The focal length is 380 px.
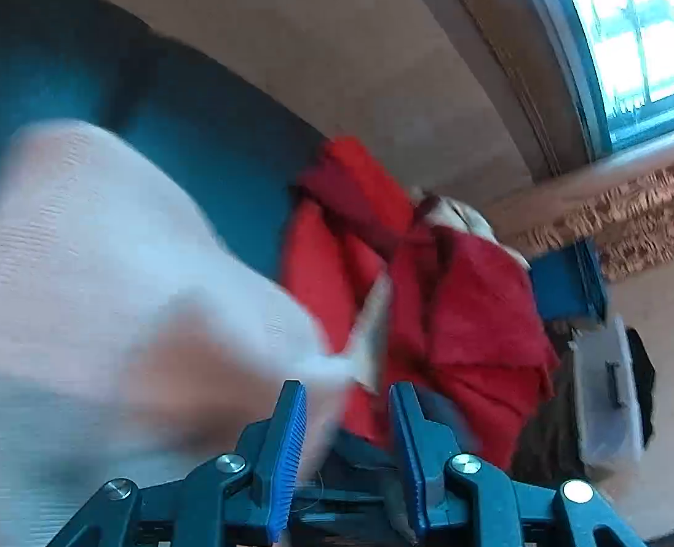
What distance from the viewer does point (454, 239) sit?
420 millimetres

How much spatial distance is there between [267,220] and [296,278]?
0.276 feet

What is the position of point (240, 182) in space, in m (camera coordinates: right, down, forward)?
(-0.112, -0.105, 0.423)

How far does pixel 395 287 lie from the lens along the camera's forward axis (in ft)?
1.35

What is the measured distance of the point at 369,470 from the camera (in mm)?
196

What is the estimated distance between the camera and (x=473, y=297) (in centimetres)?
41.2

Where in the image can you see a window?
(662, 3)

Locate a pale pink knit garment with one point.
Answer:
[96,303]

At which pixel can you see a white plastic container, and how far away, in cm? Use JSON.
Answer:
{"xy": [607, 396], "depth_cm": 72.7}

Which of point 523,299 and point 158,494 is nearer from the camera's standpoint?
point 158,494

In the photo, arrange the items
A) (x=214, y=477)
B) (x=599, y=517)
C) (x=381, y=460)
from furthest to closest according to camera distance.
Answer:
(x=381, y=460) → (x=214, y=477) → (x=599, y=517)

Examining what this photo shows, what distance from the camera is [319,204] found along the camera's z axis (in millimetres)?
468

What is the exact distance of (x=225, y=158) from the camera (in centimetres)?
41.7

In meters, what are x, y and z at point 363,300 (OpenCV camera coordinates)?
(0.030, 0.030, 0.430)

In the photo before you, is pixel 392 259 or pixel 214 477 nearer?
pixel 214 477

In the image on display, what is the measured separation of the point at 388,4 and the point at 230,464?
0.68m

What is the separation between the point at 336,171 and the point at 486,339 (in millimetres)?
279

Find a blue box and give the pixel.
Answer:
[570,286]

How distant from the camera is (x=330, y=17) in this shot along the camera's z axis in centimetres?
54.6

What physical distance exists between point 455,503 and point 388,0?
685mm

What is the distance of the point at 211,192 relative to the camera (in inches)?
15.26
